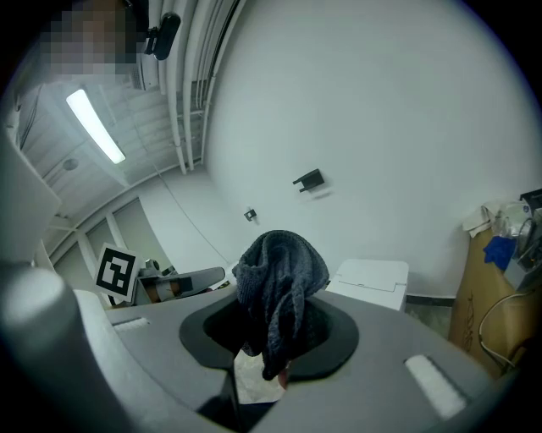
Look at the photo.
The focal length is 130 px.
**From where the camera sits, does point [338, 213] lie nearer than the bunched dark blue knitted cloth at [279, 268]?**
Nope

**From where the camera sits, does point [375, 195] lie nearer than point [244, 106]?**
Yep

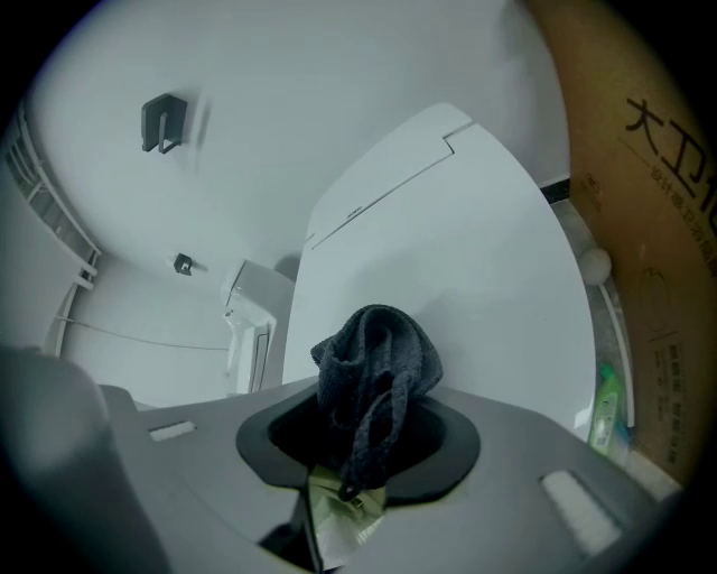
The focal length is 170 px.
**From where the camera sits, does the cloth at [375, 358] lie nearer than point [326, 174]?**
Yep

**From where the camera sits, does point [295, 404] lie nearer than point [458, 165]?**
Yep

